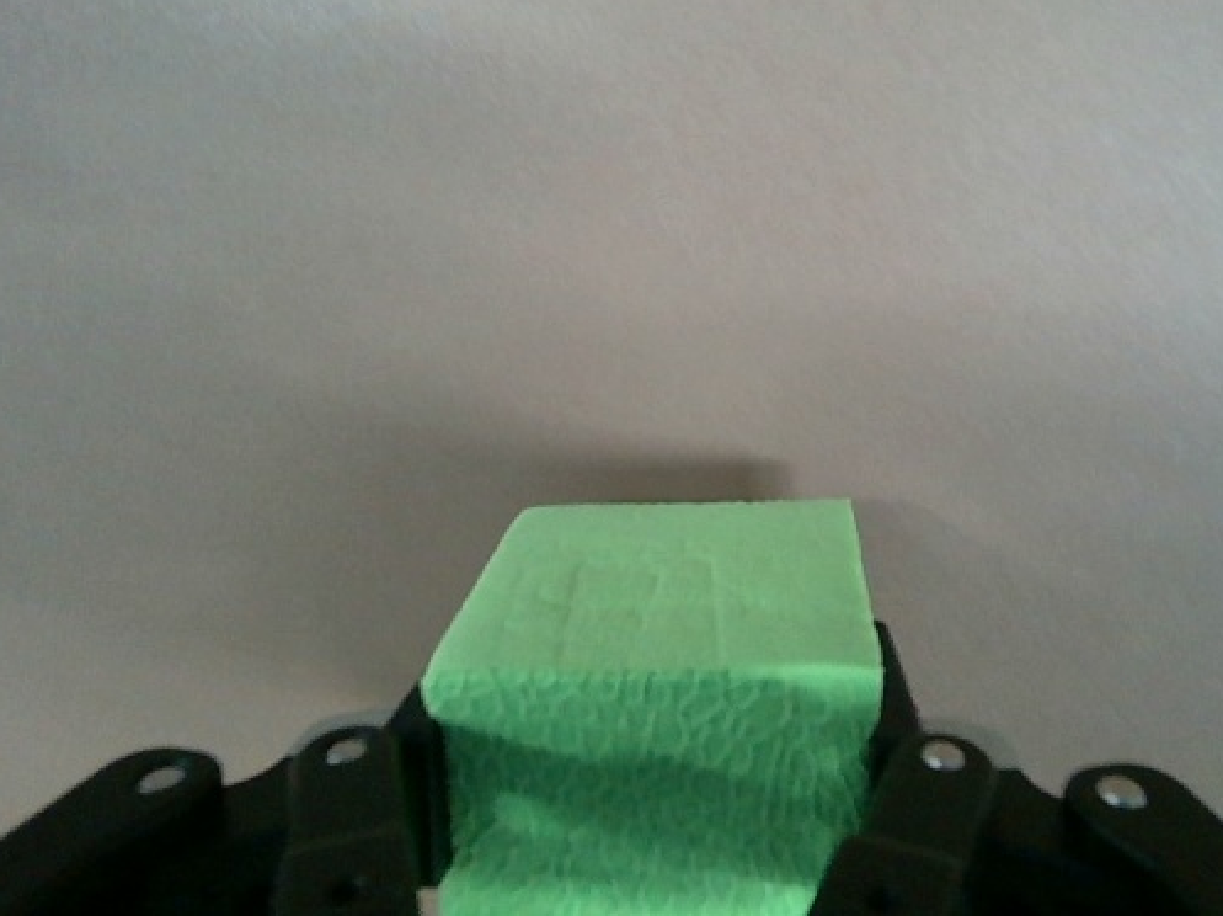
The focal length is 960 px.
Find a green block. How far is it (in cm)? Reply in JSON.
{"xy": [653, 683], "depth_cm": 12.0}
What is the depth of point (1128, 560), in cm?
19.9
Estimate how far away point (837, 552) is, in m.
0.153
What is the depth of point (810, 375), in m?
0.193
